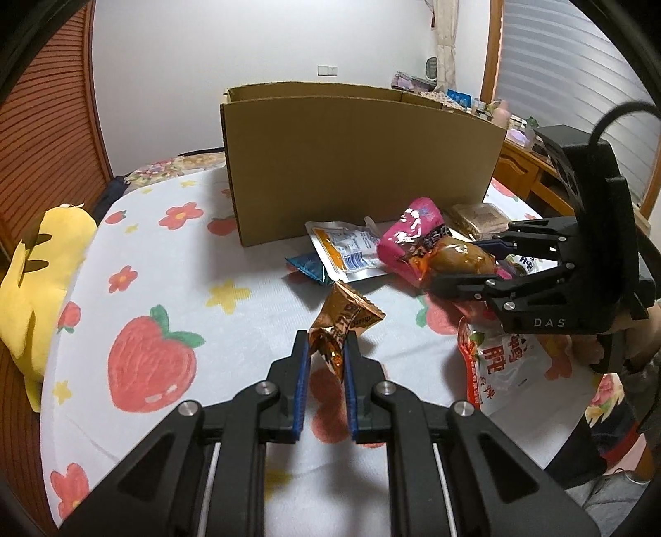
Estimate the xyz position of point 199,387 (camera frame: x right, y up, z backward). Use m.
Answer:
(-0.075, -0.066, -0.124)

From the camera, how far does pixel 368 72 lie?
1665 millimetres

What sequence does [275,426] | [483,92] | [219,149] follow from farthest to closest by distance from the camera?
[483,92], [219,149], [275,426]

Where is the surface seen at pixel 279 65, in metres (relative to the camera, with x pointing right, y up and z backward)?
(-0.374, 1.594, -1.422)

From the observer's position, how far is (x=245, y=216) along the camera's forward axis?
0.626 ft

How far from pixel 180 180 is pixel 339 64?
203.0 centimetres

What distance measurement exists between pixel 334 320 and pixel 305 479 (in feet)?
0.28

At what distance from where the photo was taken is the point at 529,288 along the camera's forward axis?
12.0cm

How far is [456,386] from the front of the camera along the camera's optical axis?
13.4 cm

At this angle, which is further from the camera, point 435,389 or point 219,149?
point 219,149

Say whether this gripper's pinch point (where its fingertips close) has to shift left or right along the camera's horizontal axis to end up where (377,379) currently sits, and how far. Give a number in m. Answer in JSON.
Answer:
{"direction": "right", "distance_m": 0.017}

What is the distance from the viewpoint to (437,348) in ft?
0.51

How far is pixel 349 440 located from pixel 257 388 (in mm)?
71

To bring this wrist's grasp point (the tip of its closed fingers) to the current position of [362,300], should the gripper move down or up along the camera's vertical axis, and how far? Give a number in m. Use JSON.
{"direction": "up", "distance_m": 0.021}

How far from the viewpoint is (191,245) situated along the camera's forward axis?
0.695ft

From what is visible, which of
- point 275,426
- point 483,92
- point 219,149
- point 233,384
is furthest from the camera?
point 483,92

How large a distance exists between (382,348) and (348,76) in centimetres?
228.0

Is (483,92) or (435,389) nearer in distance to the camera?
(435,389)

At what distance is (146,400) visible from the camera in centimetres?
11.0

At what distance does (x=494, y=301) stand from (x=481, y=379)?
0.167 ft

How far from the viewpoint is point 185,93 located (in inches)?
51.09

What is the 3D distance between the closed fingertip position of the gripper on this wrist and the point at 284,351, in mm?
34

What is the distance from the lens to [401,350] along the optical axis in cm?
15.3

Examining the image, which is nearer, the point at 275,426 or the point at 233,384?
the point at 275,426

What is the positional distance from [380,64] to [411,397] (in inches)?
97.27

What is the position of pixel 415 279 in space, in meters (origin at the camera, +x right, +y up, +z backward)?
(0.064, -0.004, -0.178)

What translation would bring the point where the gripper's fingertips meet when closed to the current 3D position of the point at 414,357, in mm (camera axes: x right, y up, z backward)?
(56, -18, -19)
